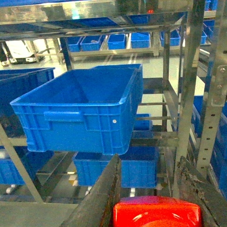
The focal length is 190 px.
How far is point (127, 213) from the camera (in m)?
0.07
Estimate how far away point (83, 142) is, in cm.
54.7
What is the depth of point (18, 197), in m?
0.97
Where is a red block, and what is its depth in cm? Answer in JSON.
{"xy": [156, 212], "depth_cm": 6.7}
